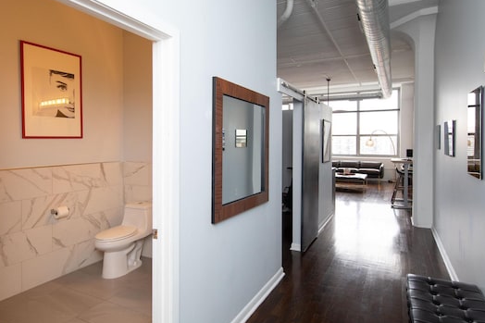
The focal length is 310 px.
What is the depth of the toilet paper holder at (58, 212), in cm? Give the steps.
Edge pixels: (51, 214), (69, 210)
True span ≈ 18.5 cm
Apparent span = √((69 − 51)² + (214 − 210)²) = 18 px
Distance = focal length × true span ÷ apparent span = 310 × 18.5 ÷ 18 = 318.6 cm
